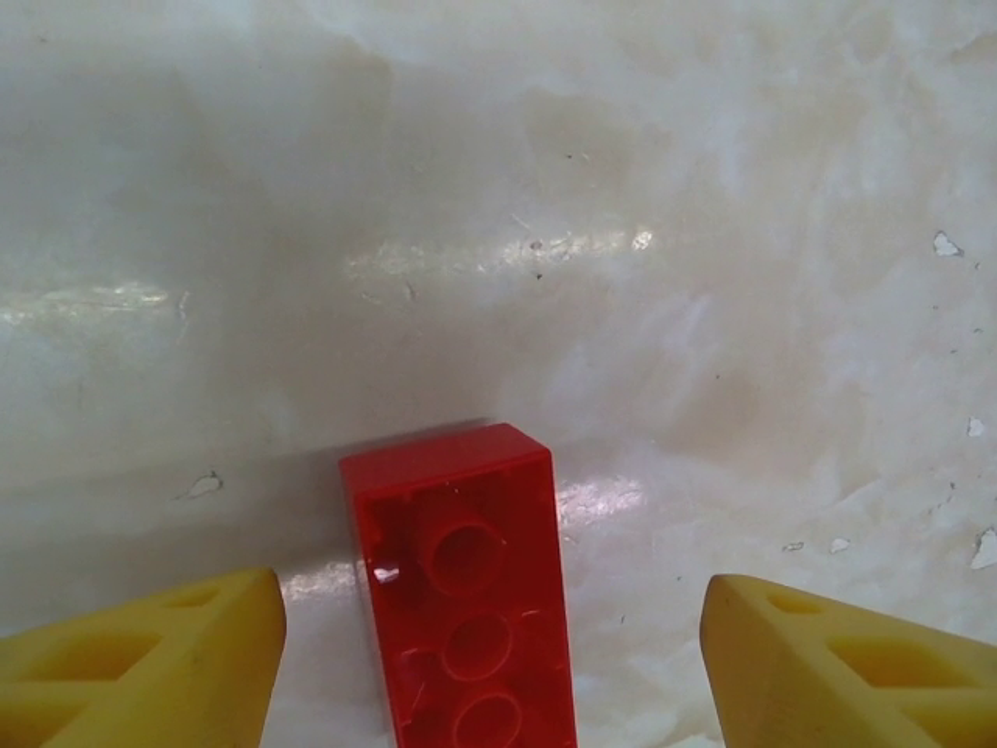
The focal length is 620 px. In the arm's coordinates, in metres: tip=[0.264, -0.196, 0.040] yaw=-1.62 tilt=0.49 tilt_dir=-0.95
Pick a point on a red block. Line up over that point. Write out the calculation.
Red block: pixel (455, 513)
Spot straight below the gripper: (478, 584)
Offset right in the image: about -0.004 m
Offset up in the image: about 0.012 m
Image right, in the arm's axes = (cos(yaw), sin(yaw)) = (cos(-1.62), sin(-1.62)) = (-0.049, -0.999)
Image up, in the arm's axes = (-sin(yaw), cos(yaw)) = (0.999, -0.049)
Move = offset right * image right + offset up * image up = -0.004 * (-0.049, -0.999) + 0.012 * (0.999, -0.049) = (0.012, 0.003) m
Goal = tip + move = (0.264, -0.196) + (0.012, 0.003) = (0.276, -0.193) m
Length of the move = sqrt(0.012^2 + 0.003^2) = 0.012 m
Lined up before moving (within 0.02 m)? 0.012 < 0.02, so yes
